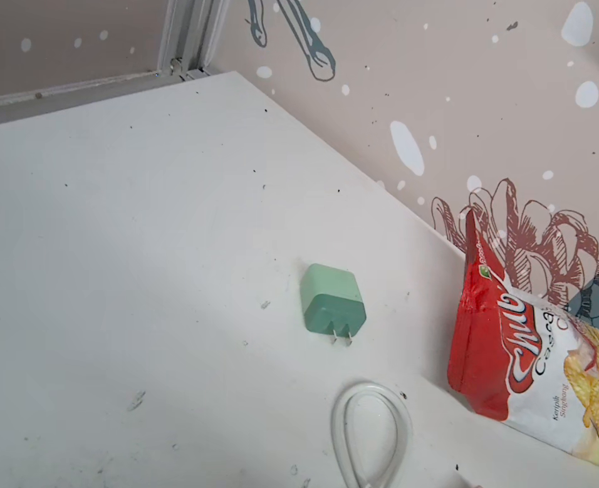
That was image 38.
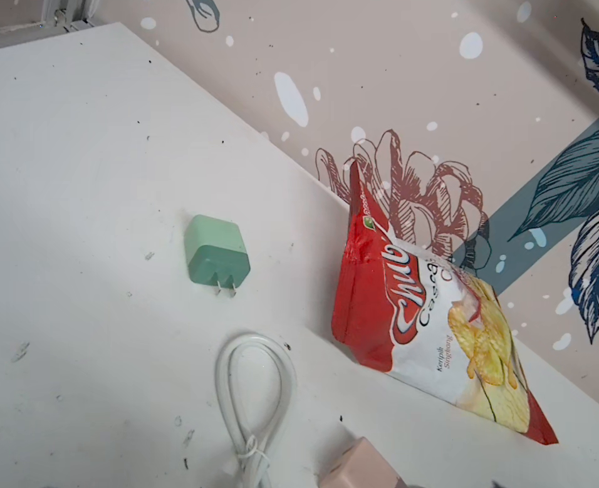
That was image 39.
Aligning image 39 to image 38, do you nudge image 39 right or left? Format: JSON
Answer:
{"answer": "right"}
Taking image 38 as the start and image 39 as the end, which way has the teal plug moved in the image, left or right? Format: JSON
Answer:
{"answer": "left"}
